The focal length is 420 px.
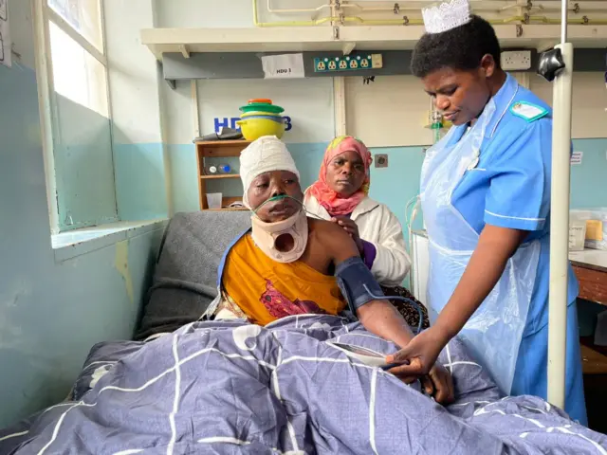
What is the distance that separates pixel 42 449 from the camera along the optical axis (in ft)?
2.21

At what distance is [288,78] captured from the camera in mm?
2725

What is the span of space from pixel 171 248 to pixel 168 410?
4.87 ft

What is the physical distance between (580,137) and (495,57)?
103 inches

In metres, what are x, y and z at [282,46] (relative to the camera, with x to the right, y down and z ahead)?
(-0.13, -1.11, 2.57)

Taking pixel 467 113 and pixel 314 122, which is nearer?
pixel 467 113

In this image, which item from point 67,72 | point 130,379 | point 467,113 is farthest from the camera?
point 67,72

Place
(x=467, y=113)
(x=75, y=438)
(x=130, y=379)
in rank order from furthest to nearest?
(x=467, y=113)
(x=130, y=379)
(x=75, y=438)

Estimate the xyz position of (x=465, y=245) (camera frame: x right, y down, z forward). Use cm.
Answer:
(41, 5, 104)

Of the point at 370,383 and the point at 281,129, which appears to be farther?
the point at 281,129

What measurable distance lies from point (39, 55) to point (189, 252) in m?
1.04

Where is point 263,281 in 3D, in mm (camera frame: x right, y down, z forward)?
(-124, 165, 1280)

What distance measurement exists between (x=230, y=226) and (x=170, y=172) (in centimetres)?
93

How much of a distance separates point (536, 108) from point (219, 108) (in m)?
2.33

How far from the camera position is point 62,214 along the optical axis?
1760 mm

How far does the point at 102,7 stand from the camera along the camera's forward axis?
258cm

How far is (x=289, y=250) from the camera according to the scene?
128 centimetres

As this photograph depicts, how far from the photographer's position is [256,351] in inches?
32.8

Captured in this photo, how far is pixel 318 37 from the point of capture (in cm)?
246

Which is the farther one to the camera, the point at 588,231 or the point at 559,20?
the point at 559,20

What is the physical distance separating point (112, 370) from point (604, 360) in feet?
7.61

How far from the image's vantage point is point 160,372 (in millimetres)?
803

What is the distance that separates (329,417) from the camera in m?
0.72
